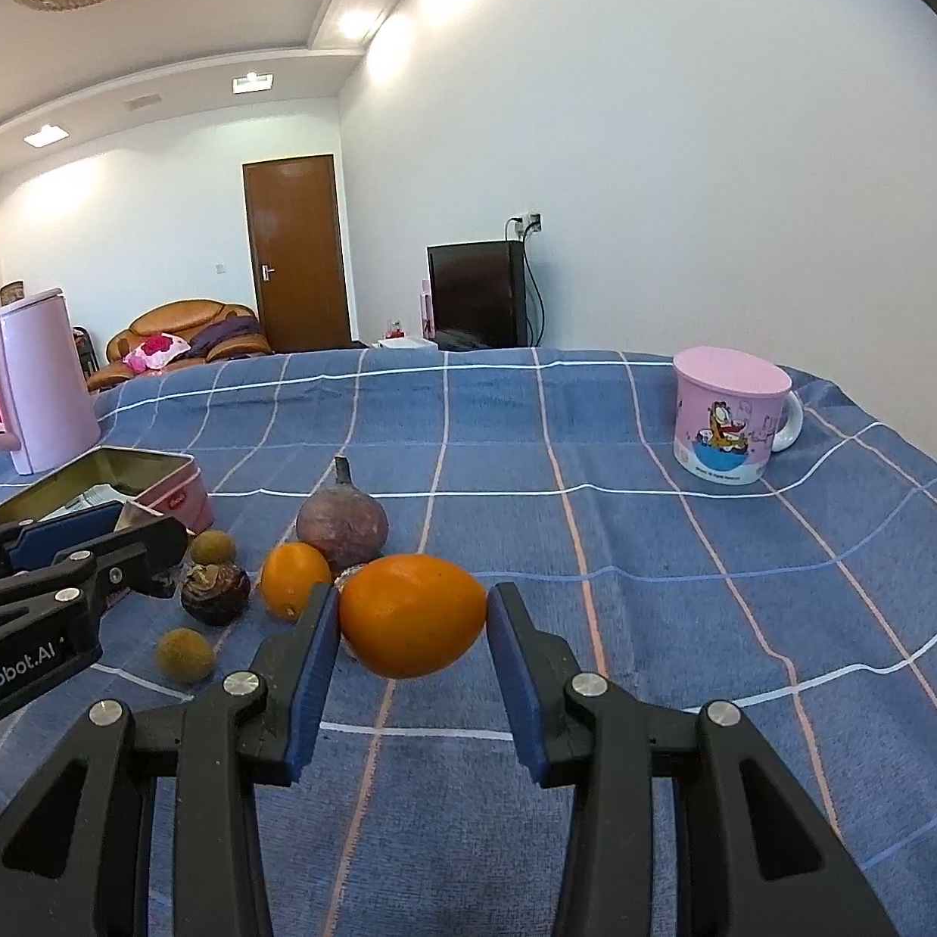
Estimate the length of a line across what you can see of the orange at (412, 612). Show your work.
Actual size ≈ 3.2 cm
Endpoints: (411, 555), (415, 677)
Apparent size = sqrt((415 - 411)^2 + (677 - 555)^2) = 122 px
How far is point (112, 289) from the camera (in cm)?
340.4
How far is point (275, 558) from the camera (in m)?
0.220
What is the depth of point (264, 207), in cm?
367.5
